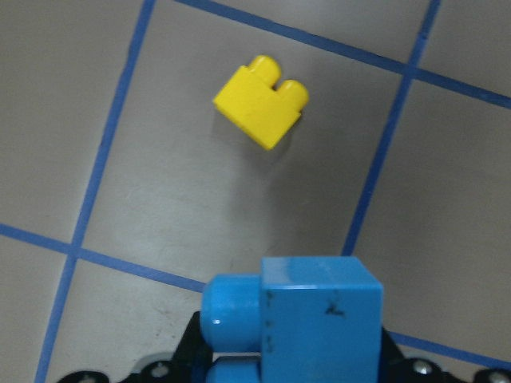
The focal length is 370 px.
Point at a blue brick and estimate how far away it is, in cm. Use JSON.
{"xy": [312, 320], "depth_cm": 11.6}
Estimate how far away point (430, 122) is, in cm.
33.8
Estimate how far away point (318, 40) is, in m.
0.330
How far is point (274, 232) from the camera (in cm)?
34.2
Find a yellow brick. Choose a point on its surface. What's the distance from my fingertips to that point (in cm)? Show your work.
Where the fingertips would meet: pixel (286, 325), depth ≈ 16.0 cm
Yellow brick: pixel (262, 103), depth ≈ 30.2 cm
Ahead = object depth − fingertip depth = 30.2 − 16.0 = 14.2 cm
Right of the fingertips ≈ -0.9 cm
Down from the fingertips ≈ -13.1 cm
Total distance = √(ahead² + right² + down²) = √(14.2² + (-0.9)² + (-13.1)²) = 19.3 cm
